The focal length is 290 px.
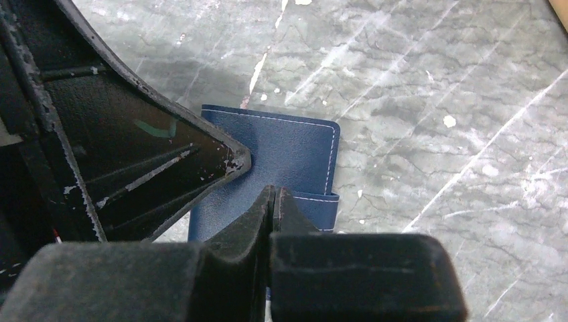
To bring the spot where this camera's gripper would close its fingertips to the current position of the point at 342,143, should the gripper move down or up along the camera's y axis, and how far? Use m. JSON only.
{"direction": "up", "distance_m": 0.028}

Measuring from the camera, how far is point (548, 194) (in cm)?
17.7

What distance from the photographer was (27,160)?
0.072 meters

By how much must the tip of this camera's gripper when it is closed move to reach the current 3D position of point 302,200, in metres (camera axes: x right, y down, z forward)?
(0.013, 0.005, 0.021)

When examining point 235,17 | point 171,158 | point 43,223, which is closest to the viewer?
point 43,223

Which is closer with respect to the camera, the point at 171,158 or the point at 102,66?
the point at 102,66

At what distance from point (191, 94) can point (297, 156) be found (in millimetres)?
73

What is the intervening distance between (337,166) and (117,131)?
0.385 feet

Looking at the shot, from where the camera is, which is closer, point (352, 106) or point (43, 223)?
point (43, 223)

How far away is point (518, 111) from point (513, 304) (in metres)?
0.122

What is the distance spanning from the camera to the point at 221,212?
175mm

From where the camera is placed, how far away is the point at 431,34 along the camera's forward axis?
0.169 metres

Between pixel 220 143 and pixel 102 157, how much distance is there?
5.0 cm

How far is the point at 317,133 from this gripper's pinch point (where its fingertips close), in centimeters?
4.4

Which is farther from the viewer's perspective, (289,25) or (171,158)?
(289,25)

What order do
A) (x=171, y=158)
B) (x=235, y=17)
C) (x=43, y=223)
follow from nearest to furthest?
1. (x=43, y=223)
2. (x=171, y=158)
3. (x=235, y=17)

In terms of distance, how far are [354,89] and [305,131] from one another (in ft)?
0.126

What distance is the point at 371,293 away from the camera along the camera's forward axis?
0.031 metres

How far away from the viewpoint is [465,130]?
0.569 ft

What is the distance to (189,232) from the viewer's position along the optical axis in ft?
0.581

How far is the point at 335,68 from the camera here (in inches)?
6.71

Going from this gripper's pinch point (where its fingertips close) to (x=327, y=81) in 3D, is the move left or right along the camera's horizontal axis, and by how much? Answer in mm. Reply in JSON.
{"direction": "right", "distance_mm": 28}

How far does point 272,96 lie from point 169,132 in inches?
2.90

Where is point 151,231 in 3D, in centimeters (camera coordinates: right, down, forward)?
(-5.4, 2.8, 11.3)

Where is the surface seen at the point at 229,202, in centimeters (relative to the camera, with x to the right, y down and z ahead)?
(-3.6, 2.6, 17.4)

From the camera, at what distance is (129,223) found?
11.1 centimetres

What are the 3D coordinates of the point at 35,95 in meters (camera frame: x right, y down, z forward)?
(-0.061, -0.015, 0.069)
